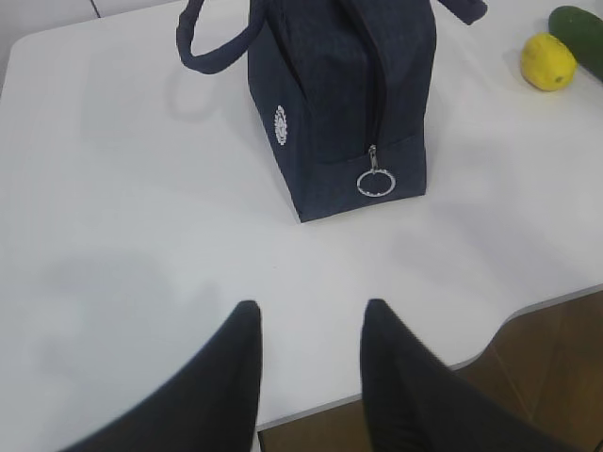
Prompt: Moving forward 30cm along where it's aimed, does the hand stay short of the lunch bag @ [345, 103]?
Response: No

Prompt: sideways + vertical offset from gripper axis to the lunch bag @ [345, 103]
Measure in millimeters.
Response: right 26, up 31

